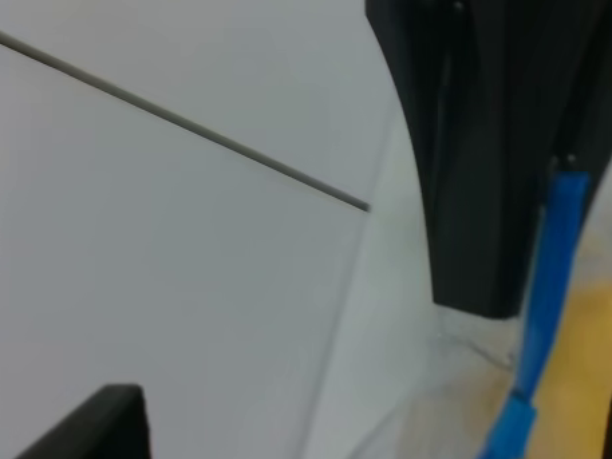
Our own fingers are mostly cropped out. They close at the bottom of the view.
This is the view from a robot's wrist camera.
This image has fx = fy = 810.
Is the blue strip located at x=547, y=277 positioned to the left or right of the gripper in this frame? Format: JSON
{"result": "right"}
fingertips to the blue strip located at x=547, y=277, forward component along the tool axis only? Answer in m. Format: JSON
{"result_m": 0.046}
